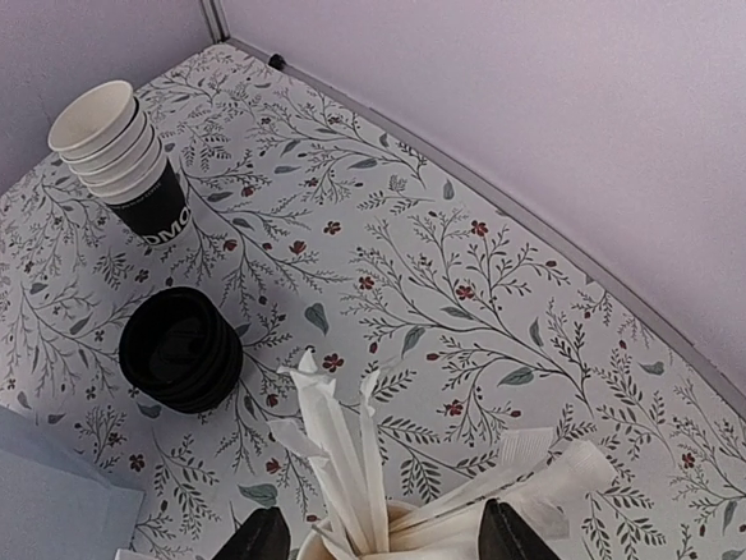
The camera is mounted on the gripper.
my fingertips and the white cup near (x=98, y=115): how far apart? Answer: About 41.3 centimetres.
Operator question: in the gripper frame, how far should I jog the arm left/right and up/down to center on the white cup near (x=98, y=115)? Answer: Left 25.6 centimetres, up 10.8 centimetres.
